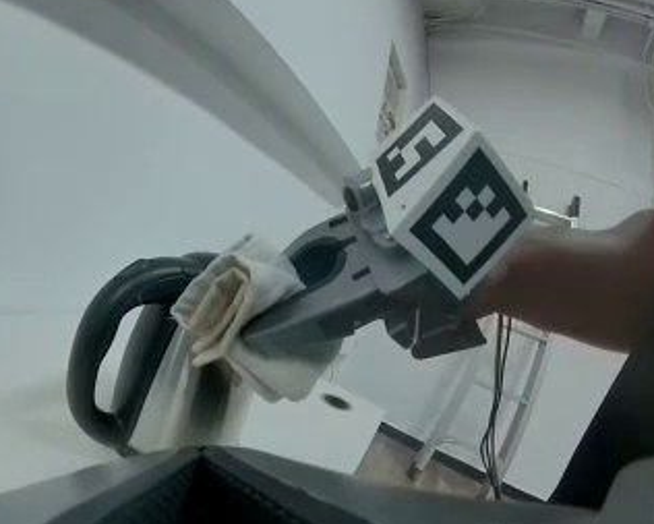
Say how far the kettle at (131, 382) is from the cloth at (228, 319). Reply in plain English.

The distance from the kettle at (131, 382) to the cloth at (228, 319) is 132 millimetres.

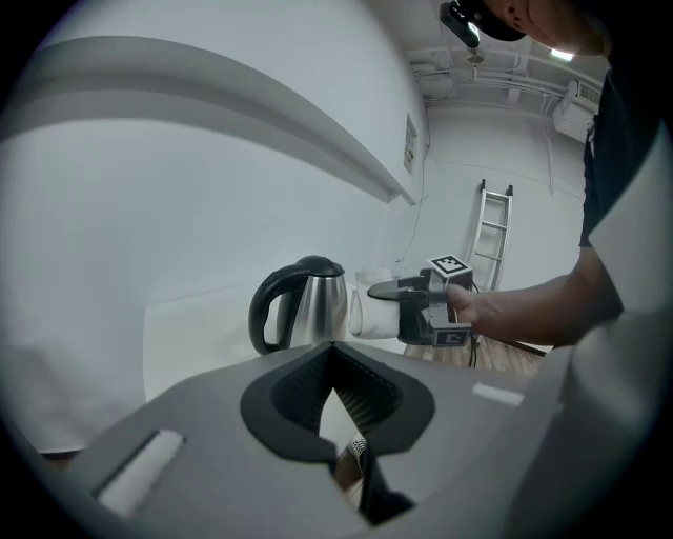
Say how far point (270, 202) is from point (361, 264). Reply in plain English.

The distance from point (270, 202) to point (361, 264) is 947 millimetres.

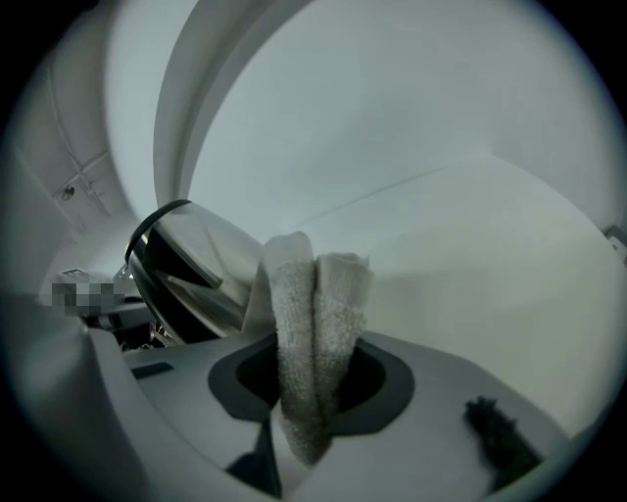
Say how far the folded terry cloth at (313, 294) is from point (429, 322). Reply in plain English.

The distance from the folded terry cloth at (313, 294) to point (429, 322) is 123 millimetres.

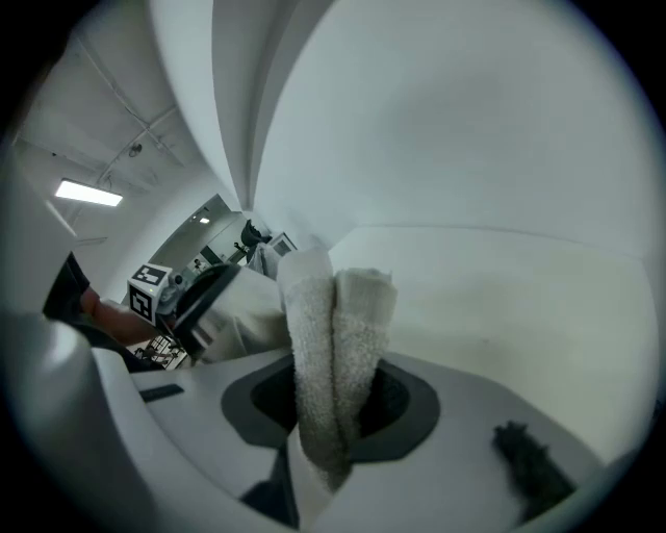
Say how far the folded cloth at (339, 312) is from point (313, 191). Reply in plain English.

The distance from the folded cloth at (339, 312) to point (313, 191) is 693 millimetres.

